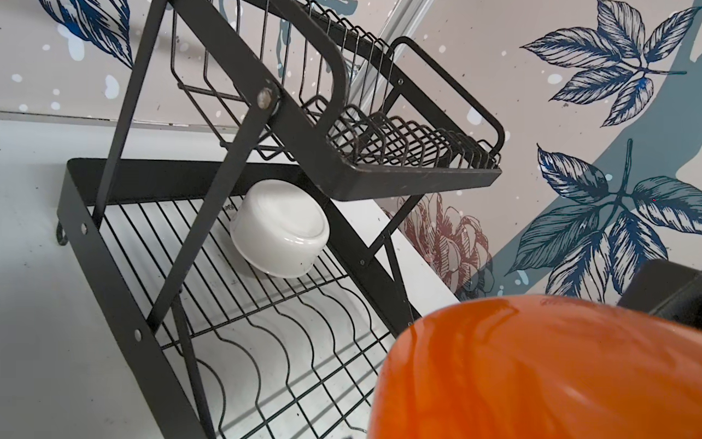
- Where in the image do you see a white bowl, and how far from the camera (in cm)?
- <280, 233>, 38.9 cm
